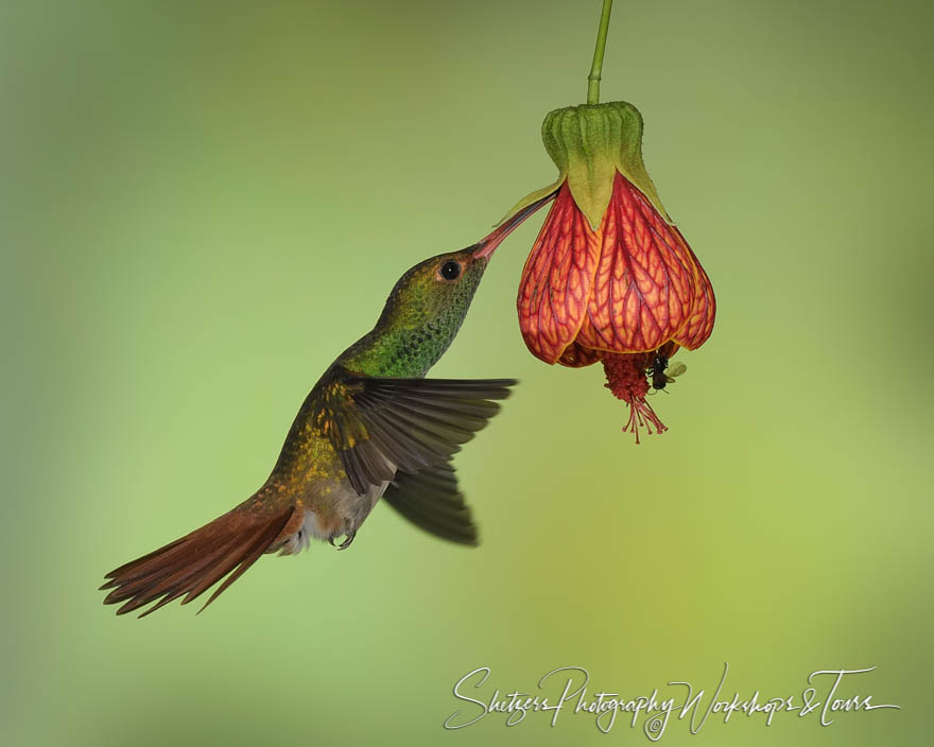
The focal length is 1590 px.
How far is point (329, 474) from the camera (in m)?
0.30
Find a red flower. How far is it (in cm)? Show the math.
Pixel: (609, 264)
Edges: (587, 105), (638, 439)
Size in pixels = √((638 − 587)² + (439 − 105)²) = 338 px
Physical size ≈ 5.4 cm
Distance from the camera = focal length × physical size / size in pixels = 1590 × 5.4 / 338 = 25.4 cm
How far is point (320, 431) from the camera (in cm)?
29.5
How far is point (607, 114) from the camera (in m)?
0.26
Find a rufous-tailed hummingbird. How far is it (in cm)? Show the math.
Pixel: (352, 444)
Edges: (142, 615), (550, 195)
Size in pixels = √((550 − 142)² + (615 − 195)²) = 586 px
Physical size ≈ 10.4 cm
Distance from the camera = focal length × physical size / size in pixels = 1590 × 10.4 / 586 = 28.2 cm
